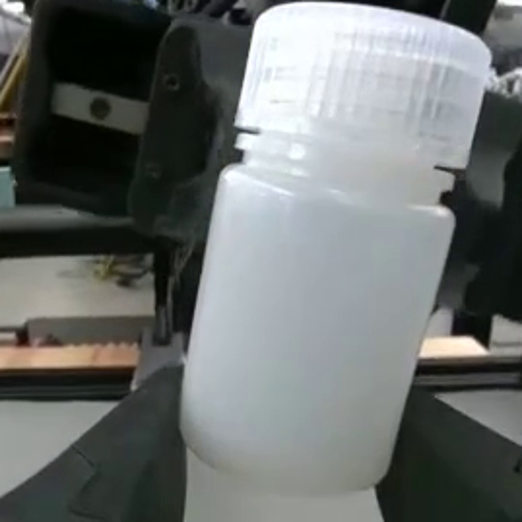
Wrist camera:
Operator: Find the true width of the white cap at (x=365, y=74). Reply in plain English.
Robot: About 15 millimeters.
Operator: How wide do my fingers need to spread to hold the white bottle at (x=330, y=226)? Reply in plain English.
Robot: Just about 29 millimeters.
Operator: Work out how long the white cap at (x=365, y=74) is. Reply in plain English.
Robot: Looks like 28 millimeters.
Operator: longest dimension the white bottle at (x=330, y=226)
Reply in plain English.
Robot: Around 58 millimeters long.
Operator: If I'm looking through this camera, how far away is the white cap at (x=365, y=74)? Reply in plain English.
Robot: 70 millimeters, roughly.
